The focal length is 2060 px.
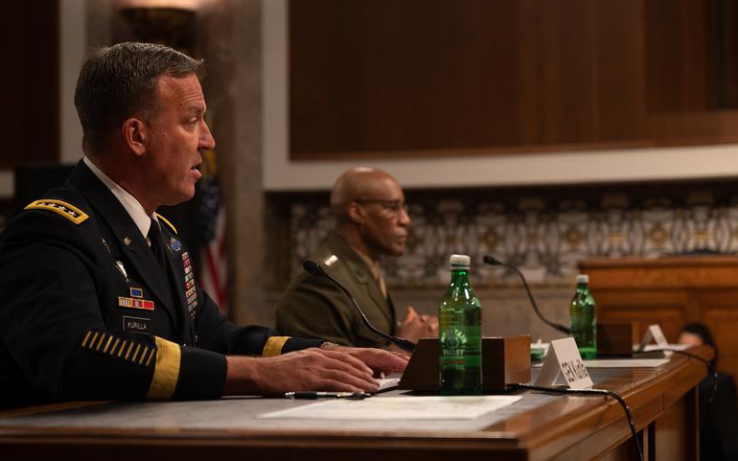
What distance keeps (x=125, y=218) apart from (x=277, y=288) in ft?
30.3

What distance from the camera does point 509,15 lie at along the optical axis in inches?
485

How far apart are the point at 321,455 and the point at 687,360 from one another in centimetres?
347

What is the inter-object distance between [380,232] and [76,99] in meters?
3.89

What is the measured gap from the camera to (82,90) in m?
4.10

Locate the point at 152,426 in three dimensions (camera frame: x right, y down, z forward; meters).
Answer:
(-0.27, 0.24, 2.56)

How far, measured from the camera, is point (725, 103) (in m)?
12.1

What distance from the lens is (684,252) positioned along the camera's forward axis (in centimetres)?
1216

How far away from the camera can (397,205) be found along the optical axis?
820 cm

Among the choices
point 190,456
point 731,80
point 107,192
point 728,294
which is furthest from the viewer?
point 731,80

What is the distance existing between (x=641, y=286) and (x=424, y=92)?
2.62 m

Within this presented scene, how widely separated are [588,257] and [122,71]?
8639mm

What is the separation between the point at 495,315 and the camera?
1255 centimetres

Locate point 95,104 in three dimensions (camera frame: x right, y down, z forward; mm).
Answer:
(-542, -249, 4084)

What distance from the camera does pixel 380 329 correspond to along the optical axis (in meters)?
7.36

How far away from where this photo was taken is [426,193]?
42.7ft

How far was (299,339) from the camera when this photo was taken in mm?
4391

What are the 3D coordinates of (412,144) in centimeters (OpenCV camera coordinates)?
(27, -53, 1254)

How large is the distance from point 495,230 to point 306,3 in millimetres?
1850

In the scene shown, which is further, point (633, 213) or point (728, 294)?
point (633, 213)

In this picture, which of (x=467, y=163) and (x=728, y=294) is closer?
(x=728, y=294)

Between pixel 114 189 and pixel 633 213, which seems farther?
pixel 633 213

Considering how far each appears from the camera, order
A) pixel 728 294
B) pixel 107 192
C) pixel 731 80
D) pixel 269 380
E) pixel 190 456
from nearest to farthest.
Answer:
pixel 190 456
pixel 269 380
pixel 107 192
pixel 728 294
pixel 731 80
